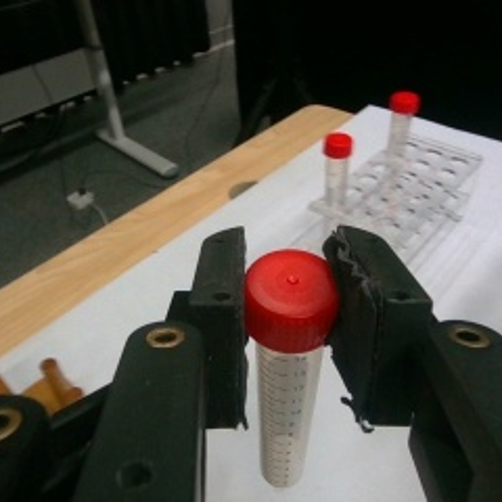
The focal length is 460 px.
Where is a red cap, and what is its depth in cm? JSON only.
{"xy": [291, 302], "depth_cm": 8.7}
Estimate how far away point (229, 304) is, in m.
0.076
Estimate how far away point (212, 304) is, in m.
0.075
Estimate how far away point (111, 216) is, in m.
1.513
